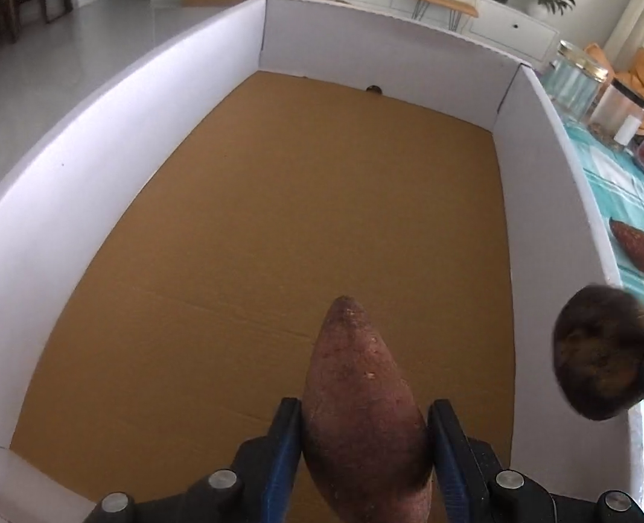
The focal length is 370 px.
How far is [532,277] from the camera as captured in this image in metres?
0.224

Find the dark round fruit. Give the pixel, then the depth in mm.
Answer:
(601,359), 96 mm

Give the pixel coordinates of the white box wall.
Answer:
(43, 178)

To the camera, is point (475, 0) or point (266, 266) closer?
point (266, 266)

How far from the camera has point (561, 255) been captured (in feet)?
0.639

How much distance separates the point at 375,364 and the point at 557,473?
11.9 centimetres

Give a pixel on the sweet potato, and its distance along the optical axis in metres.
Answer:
[366, 438], 0.090 metres

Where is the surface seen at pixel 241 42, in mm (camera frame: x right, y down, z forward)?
(-83, -214, 312)

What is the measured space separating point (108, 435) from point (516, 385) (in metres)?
0.240

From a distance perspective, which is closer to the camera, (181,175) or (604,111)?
(181,175)

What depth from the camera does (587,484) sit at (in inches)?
4.20

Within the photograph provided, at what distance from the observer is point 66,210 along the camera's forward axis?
181 millimetres

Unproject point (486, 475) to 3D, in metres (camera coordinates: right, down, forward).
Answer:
(0.037, 0.049, 0.069)

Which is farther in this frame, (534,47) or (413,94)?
(534,47)

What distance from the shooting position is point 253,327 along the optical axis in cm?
20.6

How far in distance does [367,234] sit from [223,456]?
0.557ft

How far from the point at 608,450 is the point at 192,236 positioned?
10.29 inches

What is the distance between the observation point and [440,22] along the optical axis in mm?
2138

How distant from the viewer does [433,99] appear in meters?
0.371

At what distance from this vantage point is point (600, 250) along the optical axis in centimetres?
15.8
